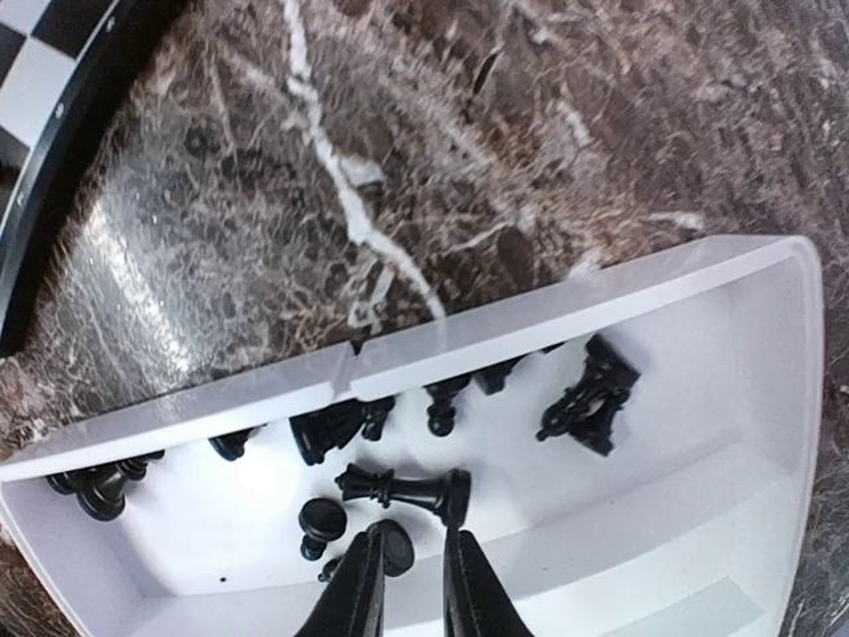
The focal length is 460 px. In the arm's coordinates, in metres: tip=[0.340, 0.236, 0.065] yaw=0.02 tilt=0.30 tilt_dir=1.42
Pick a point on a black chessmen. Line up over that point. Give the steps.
Black chessmen: pixel (443, 496)
Spot straight below the gripper: (407, 471)
Offset right in the picture ≈ 0.010 m
Offset up in the picture ≈ -0.004 m
Picture right, in the arm's axes = (cos(yaw), sin(yaw)) = (cos(0.02), sin(0.02)) = (1.000, 0.020)
Picture up, in the arm's axes = (-sin(yaw), cos(yaw)) = (-0.020, 1.000)
Move = offset right × picture right + offset up × picture up = 0.010 × (1.000, 0.020) + (-0.004) × (-0.020, 1.000) = (0.010, -0.004) m
New position = tip + move = (0.340, 0.236) + (0.010, -0.004) = (0.350, 0.232) m
Distance to move = √(0.010² + (-0.004)²) = 0.011 m
Lined up before moving (within 0.02 m)? 0.011 < 0.02, so yes
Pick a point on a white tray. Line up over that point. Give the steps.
White tray: pixel (670, 536)
Spot straight below the gripper: (407, 471)
Offset right in the picture ≈ 0.082 m
Offset up in the picture ≈ -0.021 m
Picture right, in the arm's axes = (cos(yaw), sin(yaw)) = (cos(0.02), sin(0.02)) = (1.000, 0.020)
Picture up, in the arm's axes = (-sin(yaw), cos(yaw)) = (-0.020, 1.000)
Move = offset right × picture right + offset up × picture up = 0.082 × (1.000, 0.020) + (-0.021) × (-0.020, 1.000) = (0.082, -0.019) m
New position = tip + move = (0.340, 0.236) + (0.082, -0.019) = (0.422, 0.217) m
Distance to move = √(0.082² + (-0.019)²) = 0.084 m
Lined up before moving (within 0.02 m)? 0.084 ≥ 0.02, so no
